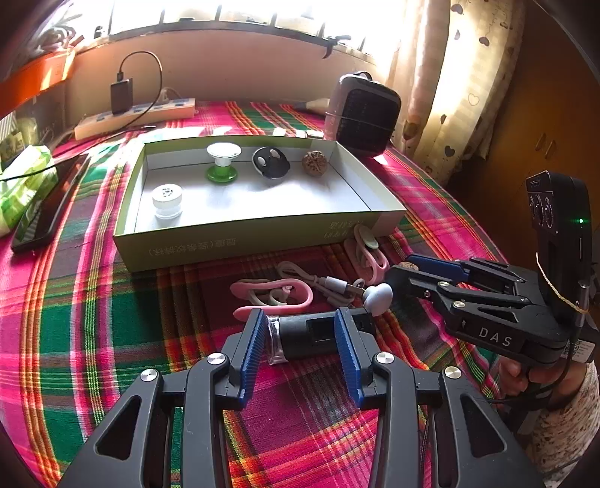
Of the statements the walnut is nearer or the white cap at (167, 203) is nearer, regarding closeness to the lens, which one holds?
The white cap is nearer
Reading the scene right to left like a line of text, which comes first, the green-and-white spool or the walnut?
The walnut
Is the white cap at (167, 203)'s center x pixel coordinate less than the walnut's?
Yes
